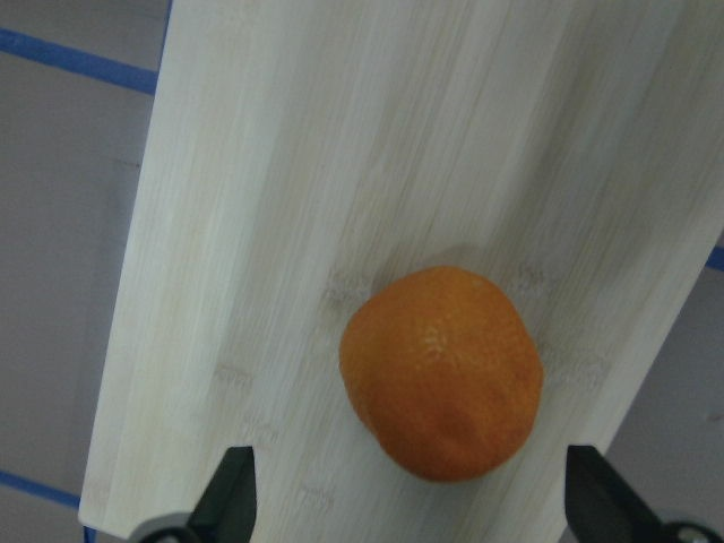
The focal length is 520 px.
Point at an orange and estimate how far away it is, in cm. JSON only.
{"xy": [441, 368], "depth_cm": 15.9}
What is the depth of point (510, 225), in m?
0.192
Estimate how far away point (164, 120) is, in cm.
19.1
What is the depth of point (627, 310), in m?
0.199
